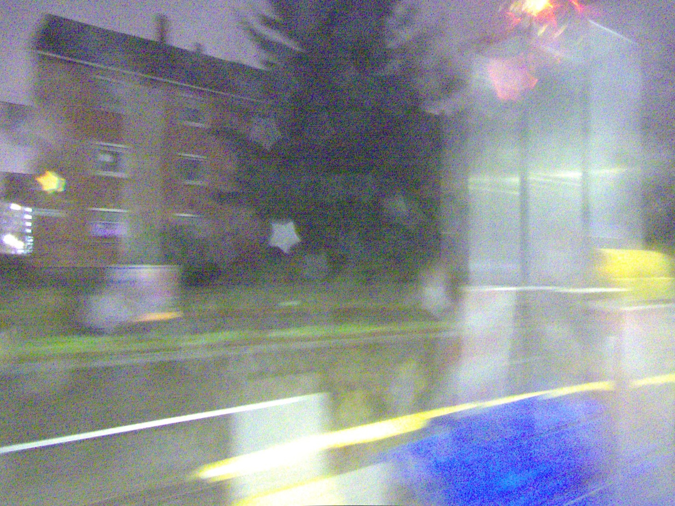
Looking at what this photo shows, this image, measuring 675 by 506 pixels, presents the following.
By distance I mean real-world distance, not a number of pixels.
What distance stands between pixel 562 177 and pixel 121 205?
19.8 metres

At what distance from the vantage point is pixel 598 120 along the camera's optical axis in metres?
2.50

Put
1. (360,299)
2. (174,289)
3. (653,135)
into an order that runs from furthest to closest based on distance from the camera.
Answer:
1. (360,299)
2. (174,289)
3. (653,135)

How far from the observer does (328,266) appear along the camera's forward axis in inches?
554

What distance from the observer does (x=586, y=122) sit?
103 inches

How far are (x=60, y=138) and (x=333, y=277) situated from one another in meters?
13.4

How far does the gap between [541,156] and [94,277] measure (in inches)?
781

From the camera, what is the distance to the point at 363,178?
46.8ft

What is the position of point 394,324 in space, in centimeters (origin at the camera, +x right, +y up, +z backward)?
(117, -142, -843)

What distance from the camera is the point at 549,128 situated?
281 centimetres

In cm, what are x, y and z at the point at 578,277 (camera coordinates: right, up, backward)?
(158, -15, -264)

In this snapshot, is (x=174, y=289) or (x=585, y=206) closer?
(x=585, y=206)

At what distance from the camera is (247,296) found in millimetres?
10869

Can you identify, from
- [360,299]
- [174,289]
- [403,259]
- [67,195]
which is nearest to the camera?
[174,289]

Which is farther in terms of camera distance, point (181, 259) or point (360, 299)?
point (181, 259)

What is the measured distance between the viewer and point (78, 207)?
18280mm

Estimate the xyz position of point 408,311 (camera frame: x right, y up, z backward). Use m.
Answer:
(1.93, -1.52, -11.09)

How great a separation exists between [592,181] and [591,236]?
351 millimetres

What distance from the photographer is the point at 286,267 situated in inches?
571

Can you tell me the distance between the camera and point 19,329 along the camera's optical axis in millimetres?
7910

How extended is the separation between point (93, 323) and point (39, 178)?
12.2 metres

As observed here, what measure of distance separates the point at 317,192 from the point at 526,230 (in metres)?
11.2

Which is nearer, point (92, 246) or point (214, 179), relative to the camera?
point (92, 246)
